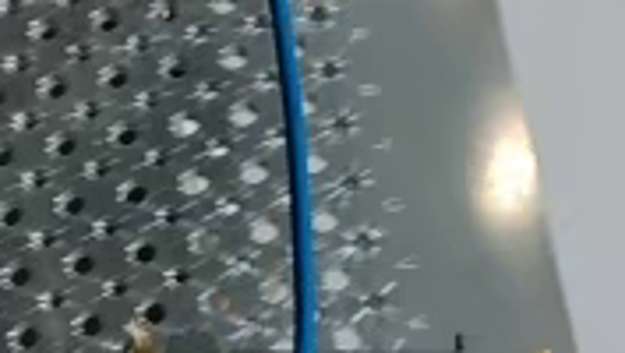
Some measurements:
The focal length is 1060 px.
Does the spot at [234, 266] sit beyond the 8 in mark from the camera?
Yep
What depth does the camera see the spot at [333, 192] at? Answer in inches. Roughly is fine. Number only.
14
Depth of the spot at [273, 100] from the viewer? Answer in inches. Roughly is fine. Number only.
14
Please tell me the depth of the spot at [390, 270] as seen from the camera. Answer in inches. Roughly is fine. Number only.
13
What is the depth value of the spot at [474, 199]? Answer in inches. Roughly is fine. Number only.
14
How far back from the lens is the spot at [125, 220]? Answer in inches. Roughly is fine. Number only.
13
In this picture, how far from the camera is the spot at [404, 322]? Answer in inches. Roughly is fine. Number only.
13
